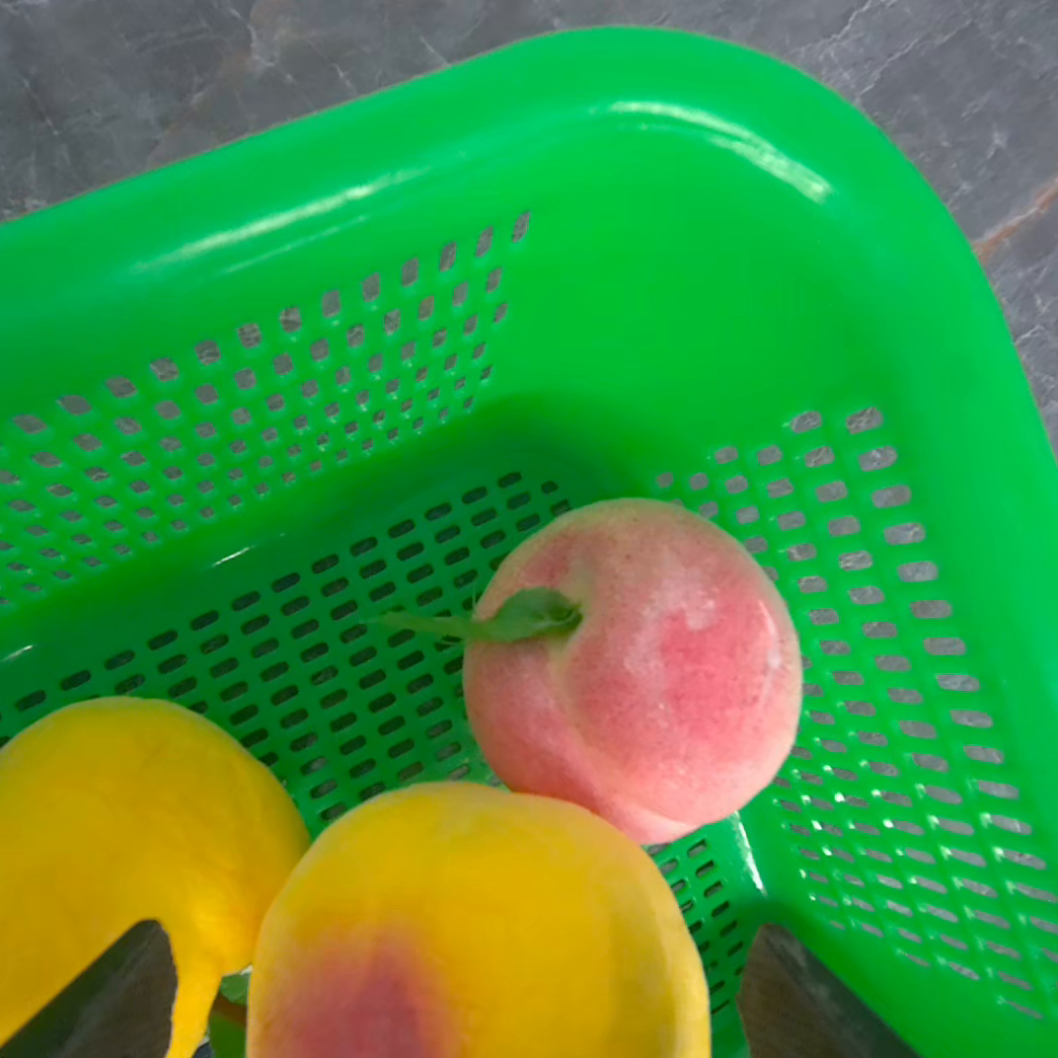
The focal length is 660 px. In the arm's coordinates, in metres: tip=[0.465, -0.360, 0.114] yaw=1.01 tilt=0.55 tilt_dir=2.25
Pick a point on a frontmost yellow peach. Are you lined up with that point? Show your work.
Frontmost yellow peach: at (483, 1009)
Where the gripper would land: (449, 960)
Error right in the image ≈ 0.002 m
Error up in the image ≈ -0.001 m
Image right, in the arm's axes = (cos(yaw), sin(yaw)) = (cos(1.01), sin(1.01)) = (0.532, 0.847)
Image up, in the arm's axes = (-sin(yaw), cos(yaw)) = (-0.847, 0.532)
Move = error right × image right + error up × image up = 0.002 × (0.532, 0.847) + (-0.001) × (-0.847, 0.532) = (0.002, 0.001) m
Goal = tip + move = (0.465, -0.360) + (0.002, 0.001) = (0.467, -0.359) m
Distance to move = √(0.002² + 0.001²) = 0.002 m
Lined up (within 0.02 m)? 0.002 < 0.02, so yes
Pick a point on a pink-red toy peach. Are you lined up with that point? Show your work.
Pink-red toy peach: at (635, 713)
Where the gripper would land: (449, 960)
Error right in the image ≈ 0.039 m
Error up in the image ≈ 0.030 m
Image right, in the arm's axes = (cos(yaw), sin(yaw)) = (cos(1.01), sin(1.01)) = (0.532, 0.847)
Image up, in the arm's axes = (-sin(yaw), cos(yaw)) = (-0.847, 0.532)
Move = error right × image right + error up × image up = 0.039 × (0.532, 0.847) + 0.030 × (-0.847, 0.532) = (-0.005, 0.049) m
Goal = tip + move = (0.465, -0.360) + (-0.005, 0.049) = (0.460, -0.311) m
Distance to move = √((-0.005)² + 0.049²) = 0.049 m
Lined up (within 0.02 m)? 0.049 ≥ 0.02, so no
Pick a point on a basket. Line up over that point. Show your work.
Basket: at (213, 413)
Where the gripper would land: (449, 960)
Error right in the image ≈ -0.039 m
Error up in the image ≈ 0.082 m
Image right, in the arm's axes = (cos(yaw), sin(yaw)) = (cos(1.01), sin(1.01)) = (0.532, 0.847)
Image up, in the arm's axes = (-sin(yaw), cos(yaw)) = (-0.847, 0.532)
Move = error right × image right + error up × image up = -0.039 × (0.532, 0.847) + 0.082 × (-0.847, 0.532) = (-0.090, 0.011) m
Goal = tip + move = (0.465, -0.360) + (-0.090, 0.011) = (0.375, -0.349) m
Distance to move = √((-0.090)² + 0.011²) = 0.091 m
Lined up before the move (within 0.02 m)? 0.091 ≥ 0.02, so no
